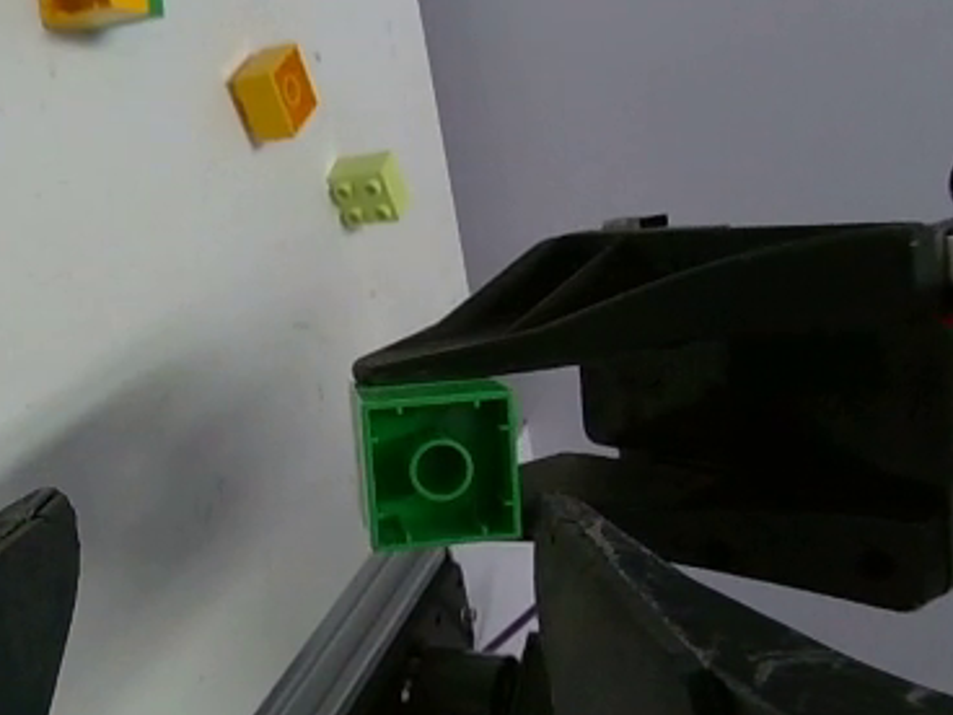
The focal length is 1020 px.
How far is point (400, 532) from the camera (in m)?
0.213
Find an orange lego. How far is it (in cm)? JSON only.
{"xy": [273, 91], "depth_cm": 44.5}
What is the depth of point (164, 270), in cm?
40.6
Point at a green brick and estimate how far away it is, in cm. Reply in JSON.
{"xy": [436, 441], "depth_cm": 20.7}
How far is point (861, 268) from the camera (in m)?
0.203
